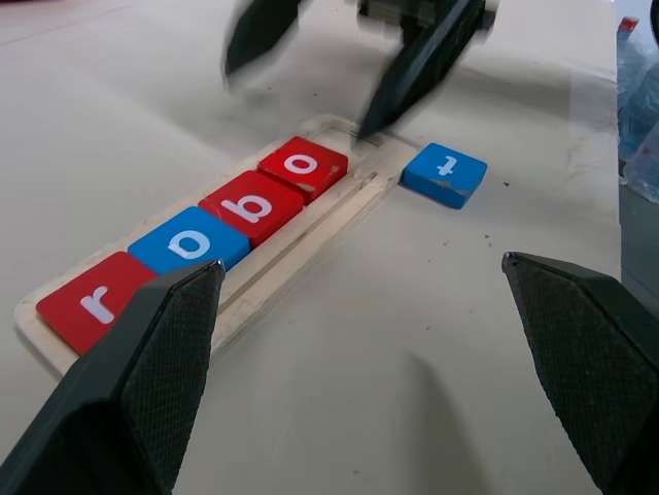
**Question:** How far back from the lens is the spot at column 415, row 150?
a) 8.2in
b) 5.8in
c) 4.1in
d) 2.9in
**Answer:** a

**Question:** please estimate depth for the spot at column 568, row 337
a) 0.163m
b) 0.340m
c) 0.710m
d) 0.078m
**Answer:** d

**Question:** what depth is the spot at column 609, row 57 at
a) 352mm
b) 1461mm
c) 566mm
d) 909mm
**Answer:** a

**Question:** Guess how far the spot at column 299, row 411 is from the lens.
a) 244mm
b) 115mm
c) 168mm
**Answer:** b

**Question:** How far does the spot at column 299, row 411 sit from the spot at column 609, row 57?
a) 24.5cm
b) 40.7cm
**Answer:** b

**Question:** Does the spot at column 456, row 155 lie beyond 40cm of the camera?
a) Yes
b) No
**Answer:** b

